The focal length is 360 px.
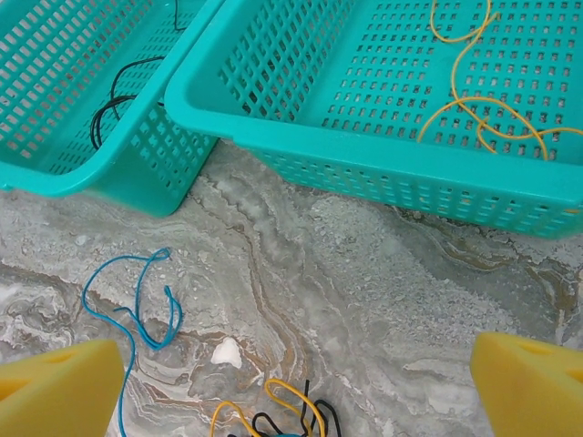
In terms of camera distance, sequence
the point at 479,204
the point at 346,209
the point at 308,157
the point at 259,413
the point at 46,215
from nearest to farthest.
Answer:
the point at 308,157
the point at 479,204
the point at 259,413
the point at 346,209
the point at 46,215

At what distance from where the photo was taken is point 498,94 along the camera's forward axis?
262 mm

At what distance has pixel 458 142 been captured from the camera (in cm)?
25.1

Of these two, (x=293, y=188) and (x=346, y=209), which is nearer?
(x=346, y=209)

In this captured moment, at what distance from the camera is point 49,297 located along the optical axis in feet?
0.949

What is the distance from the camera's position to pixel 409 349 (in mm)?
202

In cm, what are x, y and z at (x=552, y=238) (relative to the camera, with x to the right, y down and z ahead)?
(14.8, 1.1, 20.1)

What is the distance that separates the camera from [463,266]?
21.5cm

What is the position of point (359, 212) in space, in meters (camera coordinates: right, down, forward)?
(0.047, -0.004, 0.251)

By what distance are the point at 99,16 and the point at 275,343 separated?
413 mm

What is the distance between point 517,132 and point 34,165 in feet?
1.439

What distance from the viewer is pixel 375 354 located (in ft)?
0.673

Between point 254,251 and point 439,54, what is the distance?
0.737ft

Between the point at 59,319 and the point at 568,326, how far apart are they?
0.342 metres

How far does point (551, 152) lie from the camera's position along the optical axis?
23.2cm

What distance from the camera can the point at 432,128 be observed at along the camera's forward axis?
263 mm

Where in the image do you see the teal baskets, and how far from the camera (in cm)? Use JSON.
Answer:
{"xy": [301, 137], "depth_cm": 15.9}

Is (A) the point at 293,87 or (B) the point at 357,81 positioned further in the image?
(B) the point at 357,81
